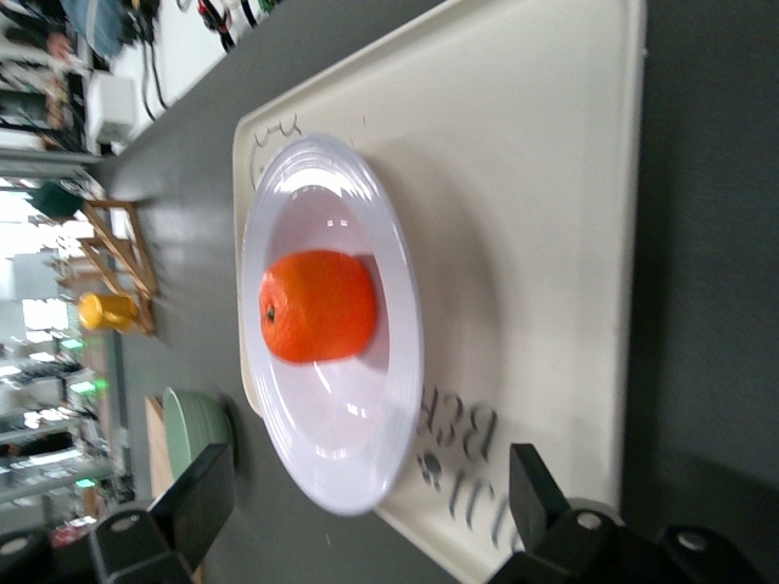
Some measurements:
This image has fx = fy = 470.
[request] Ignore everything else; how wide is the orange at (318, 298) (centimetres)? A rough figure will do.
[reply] 6 centimetres
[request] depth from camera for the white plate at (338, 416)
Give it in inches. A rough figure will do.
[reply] 13 inches
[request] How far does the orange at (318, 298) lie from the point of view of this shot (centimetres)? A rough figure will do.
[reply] 25 centimetres
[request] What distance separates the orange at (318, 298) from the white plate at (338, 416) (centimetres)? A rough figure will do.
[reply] 11 centimetres
